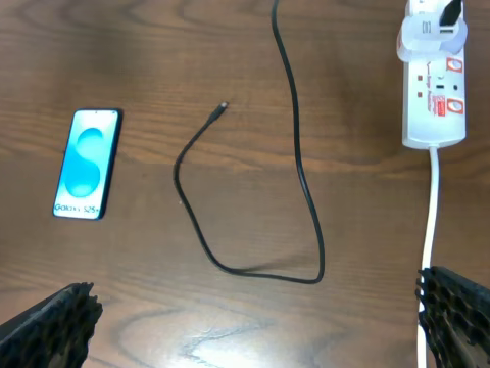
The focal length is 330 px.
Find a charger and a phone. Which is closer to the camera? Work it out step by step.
Charger: pixel (431, 39), depth ≈ 36.9 cm
Phone: pixel (91, 147), depth ≈ 45.9 cm
Depths: 36.9 < 45.9
Closer: charger
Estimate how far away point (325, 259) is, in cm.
38.6
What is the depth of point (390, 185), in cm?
39.4
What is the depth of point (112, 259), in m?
0.43
